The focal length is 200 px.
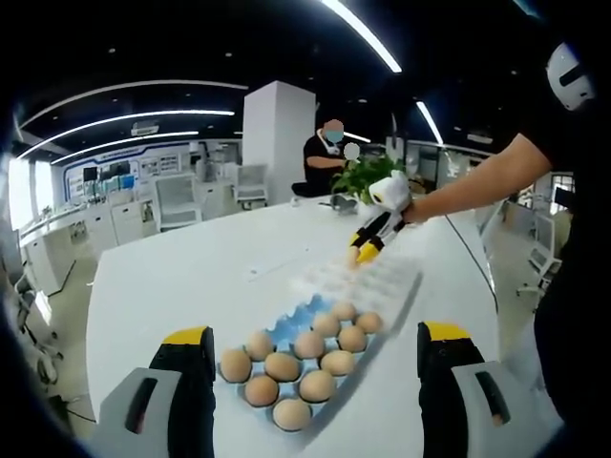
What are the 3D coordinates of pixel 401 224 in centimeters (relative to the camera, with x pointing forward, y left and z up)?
(39.4, -18.3, 1.6)

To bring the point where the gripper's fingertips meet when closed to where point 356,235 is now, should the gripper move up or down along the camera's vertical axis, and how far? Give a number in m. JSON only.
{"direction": "up", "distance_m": 0.045}

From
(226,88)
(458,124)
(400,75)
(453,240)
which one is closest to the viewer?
(453,240)

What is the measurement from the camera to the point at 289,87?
2904 mm

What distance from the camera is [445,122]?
12.492 feet

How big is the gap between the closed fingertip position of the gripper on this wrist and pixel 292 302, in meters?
0.288

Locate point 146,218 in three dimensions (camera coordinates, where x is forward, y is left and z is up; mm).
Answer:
(1848, 2027, 165)

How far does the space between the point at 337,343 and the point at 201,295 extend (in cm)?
31.4

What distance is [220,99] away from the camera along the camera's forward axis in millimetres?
3463

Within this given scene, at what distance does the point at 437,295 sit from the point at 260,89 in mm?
4060

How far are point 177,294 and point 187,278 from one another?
7.3 centimetres

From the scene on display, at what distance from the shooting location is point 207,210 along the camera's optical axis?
222.4 cm

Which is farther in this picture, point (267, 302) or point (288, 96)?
point (288, 96)

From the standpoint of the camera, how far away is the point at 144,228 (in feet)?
5.656

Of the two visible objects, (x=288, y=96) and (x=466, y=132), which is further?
(x=466, y=132)

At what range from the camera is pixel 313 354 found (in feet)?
0.749

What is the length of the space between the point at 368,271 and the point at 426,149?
620.0cm

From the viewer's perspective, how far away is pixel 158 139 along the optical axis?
14.542 ft

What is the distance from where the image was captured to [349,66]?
254.3cm

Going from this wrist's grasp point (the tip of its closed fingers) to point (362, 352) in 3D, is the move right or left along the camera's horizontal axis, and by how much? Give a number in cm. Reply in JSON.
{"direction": "right", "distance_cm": 7.1}

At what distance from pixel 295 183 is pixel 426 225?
1484 mm

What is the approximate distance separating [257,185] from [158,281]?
2604mm

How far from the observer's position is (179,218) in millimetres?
1625

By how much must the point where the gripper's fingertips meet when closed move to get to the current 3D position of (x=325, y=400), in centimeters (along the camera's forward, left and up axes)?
(4.8, -1.6, -14.1)

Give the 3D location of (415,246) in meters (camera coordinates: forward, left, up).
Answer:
(0.670, -0.373, -0.051)

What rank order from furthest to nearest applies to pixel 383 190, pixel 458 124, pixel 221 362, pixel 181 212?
pixel 458 124 → pixel 181 212 → pixel 383 190 → pixel 221 362

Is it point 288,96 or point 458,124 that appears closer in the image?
point 288,96
